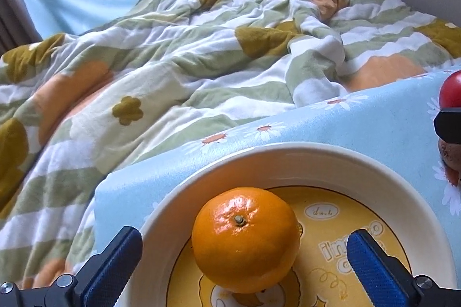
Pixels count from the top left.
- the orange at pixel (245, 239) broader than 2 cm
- yes
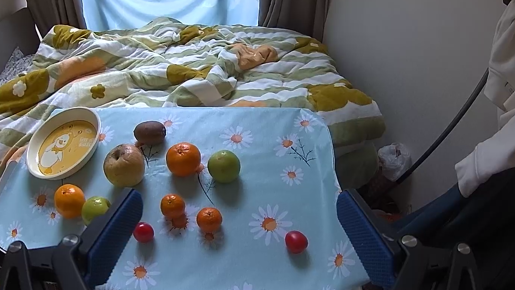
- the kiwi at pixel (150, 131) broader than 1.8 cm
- yes
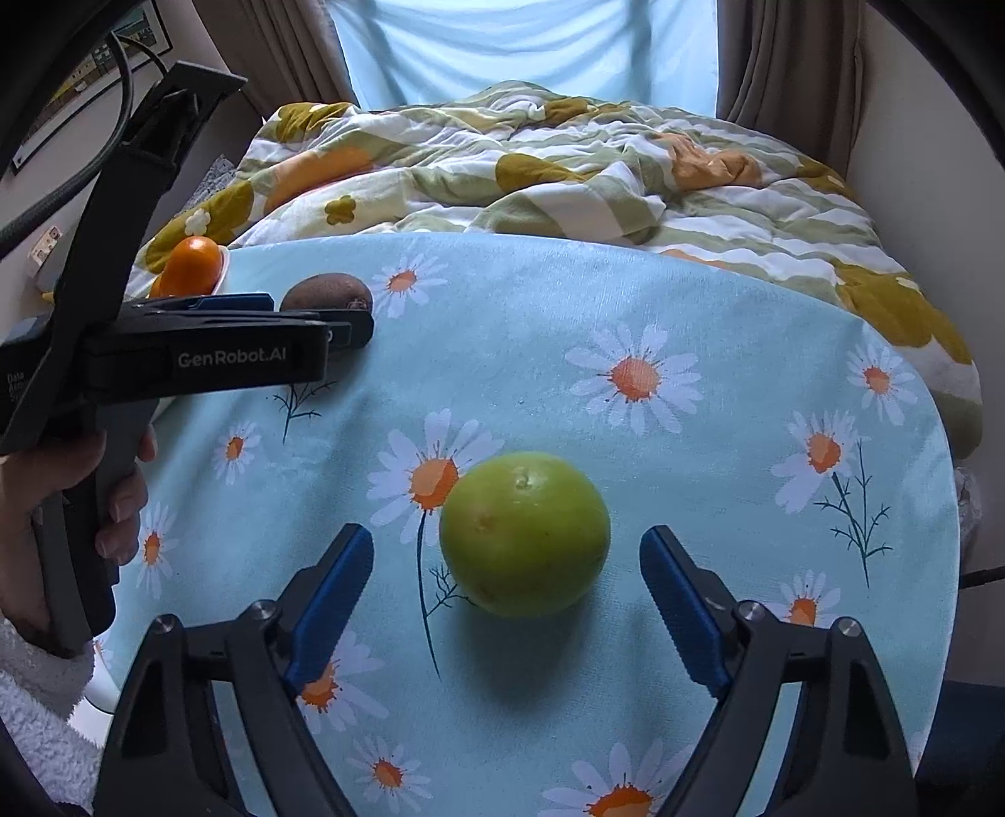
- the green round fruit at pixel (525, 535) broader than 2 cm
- yes
